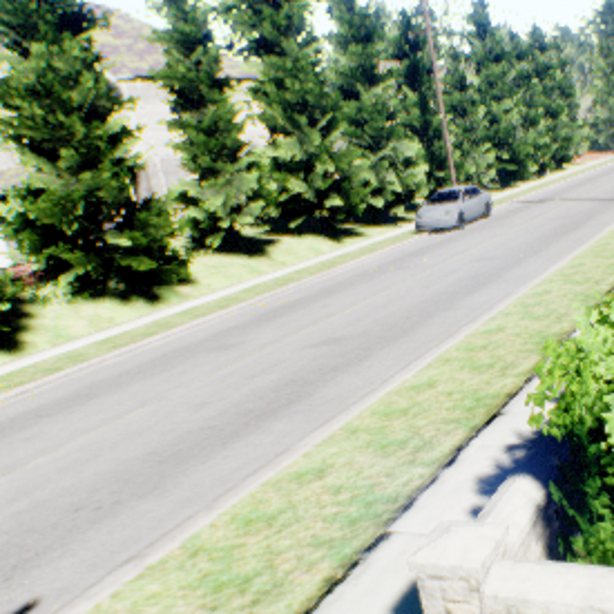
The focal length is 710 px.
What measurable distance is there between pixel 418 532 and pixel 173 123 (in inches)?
932

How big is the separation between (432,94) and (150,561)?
36.7 metres

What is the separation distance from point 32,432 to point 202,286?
13.0m

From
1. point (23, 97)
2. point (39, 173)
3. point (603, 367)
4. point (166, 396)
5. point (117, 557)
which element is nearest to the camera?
point (603, 367)

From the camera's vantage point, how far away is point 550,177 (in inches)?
2061

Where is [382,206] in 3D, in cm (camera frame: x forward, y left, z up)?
(3596, -399, 490)

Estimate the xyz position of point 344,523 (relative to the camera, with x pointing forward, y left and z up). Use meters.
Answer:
(6.37, -0.36, -1.96)

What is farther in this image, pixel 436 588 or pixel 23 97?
pixel 23 97

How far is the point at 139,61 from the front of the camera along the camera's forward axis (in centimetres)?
3538

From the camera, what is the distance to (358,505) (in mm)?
6648

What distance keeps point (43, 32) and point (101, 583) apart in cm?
1849

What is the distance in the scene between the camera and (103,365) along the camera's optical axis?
17051 millimetres

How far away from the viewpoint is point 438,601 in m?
3.86

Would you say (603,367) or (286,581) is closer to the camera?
(603,367)

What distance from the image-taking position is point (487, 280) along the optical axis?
17.1 m

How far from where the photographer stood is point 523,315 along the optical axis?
12364 millimetres

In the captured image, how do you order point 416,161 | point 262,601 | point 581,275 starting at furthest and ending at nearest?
point 416,161 → point 581,275 → point 262,601

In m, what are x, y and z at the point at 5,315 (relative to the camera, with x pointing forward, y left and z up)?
(21.27, 7.66, -0.37)

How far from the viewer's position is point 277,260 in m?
28.7

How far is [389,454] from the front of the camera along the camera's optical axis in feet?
25.2

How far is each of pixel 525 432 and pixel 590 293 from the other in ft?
21.5

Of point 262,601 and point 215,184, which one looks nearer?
point 262,601

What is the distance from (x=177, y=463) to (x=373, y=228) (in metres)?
27.4
